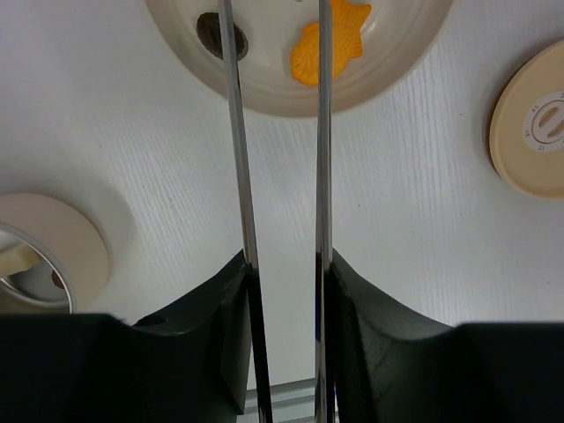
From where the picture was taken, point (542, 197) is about 261 mm away.
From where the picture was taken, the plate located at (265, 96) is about 240 mm away.
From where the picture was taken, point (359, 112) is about 254 mm away.
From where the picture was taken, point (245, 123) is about 257 mm away.
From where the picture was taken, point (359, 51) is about 225 mm away.
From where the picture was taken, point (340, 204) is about 281 mm away.
